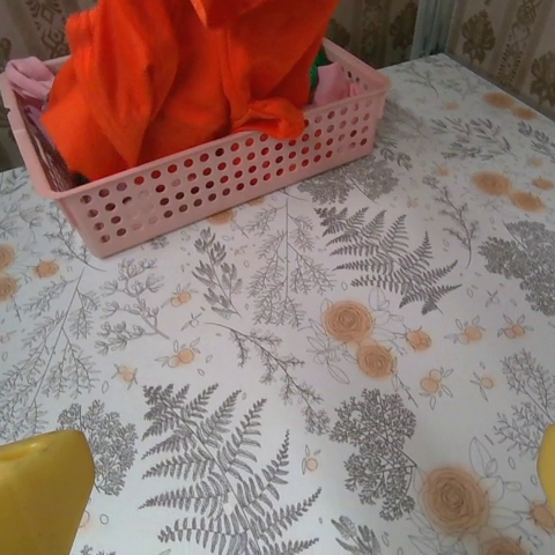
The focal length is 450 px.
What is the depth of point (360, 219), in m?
0.442
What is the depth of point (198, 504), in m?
0.277
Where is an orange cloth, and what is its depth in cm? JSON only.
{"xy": [162, 75], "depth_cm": 32.0}
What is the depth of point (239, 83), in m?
0.354
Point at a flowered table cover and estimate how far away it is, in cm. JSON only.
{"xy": [328, 369], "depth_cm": 33.7}
